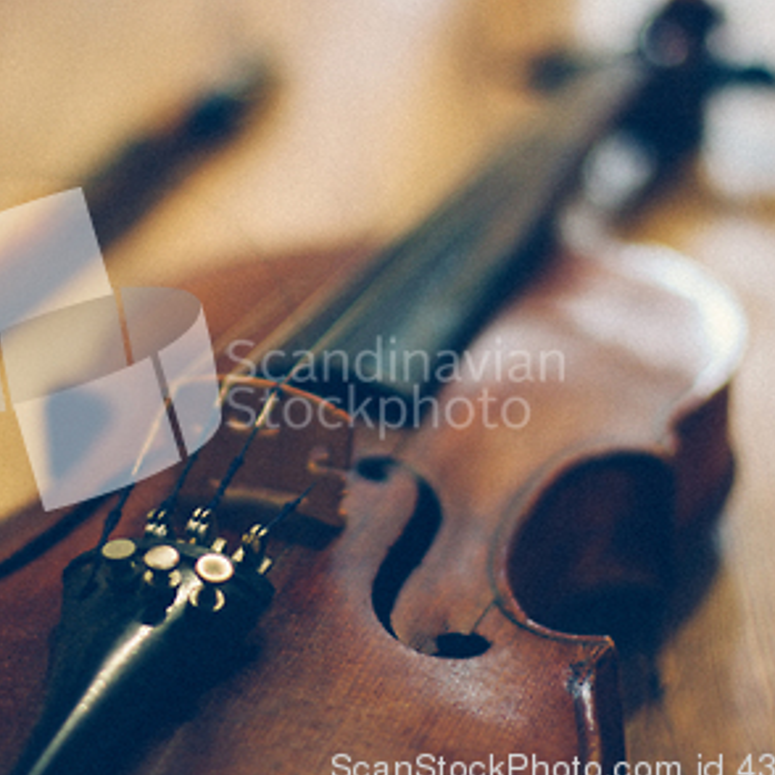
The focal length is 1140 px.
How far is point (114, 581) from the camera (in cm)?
22.3
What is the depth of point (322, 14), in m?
0.49
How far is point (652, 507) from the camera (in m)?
0.32
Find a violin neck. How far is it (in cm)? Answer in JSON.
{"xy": [457, 254], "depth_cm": 37.1}
